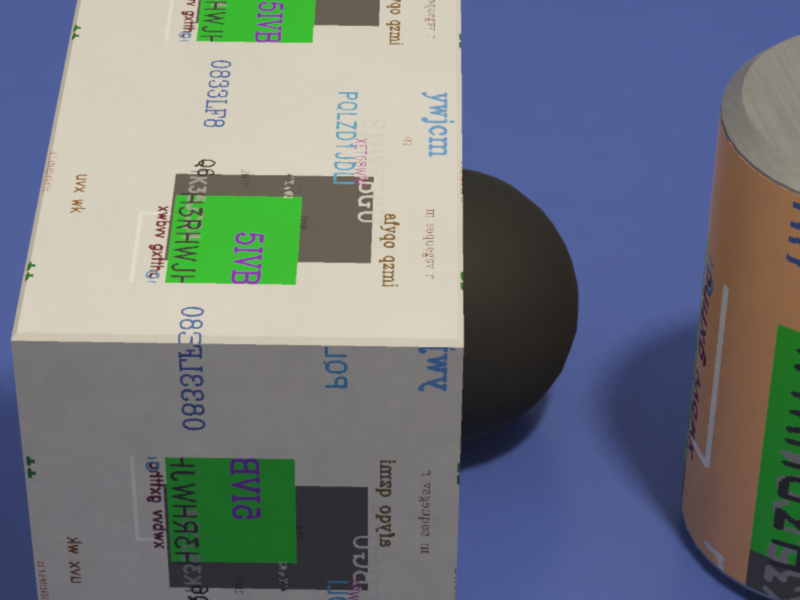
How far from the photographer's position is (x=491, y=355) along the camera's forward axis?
2.057 feet

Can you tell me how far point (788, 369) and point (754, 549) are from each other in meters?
0.06

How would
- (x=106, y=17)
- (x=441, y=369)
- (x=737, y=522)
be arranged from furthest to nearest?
(x=737, y=522)
(x=106, y=17)
(x=441, y=369)

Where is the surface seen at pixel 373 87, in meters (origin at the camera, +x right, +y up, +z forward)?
(-0.004, 0.032, 0.412)

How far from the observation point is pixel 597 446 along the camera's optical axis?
66.6cm

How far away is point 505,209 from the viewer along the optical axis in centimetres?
63.6

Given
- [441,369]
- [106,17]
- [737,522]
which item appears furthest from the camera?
[737,522]

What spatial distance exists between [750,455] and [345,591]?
222 mm

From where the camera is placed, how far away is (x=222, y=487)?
1.253 ft

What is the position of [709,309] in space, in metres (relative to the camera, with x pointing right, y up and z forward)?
(0.068, -0.002, 0.596)

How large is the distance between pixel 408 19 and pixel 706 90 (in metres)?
0.37

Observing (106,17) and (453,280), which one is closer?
(453,280)

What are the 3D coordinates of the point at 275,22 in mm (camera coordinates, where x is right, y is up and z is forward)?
(-20, 44, 426)

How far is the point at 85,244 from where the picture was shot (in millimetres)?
381

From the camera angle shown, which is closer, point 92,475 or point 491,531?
point 92,475

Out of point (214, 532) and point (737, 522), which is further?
point (737, 522)

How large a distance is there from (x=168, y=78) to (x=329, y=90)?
25mm

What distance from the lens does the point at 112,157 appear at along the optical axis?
0.40 metres

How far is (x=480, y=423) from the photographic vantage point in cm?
64.1

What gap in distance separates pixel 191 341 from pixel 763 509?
0.877 feet

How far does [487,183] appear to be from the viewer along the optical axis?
0.64 meters

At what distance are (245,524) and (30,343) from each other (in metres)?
0.04

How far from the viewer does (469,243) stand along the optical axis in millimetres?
626
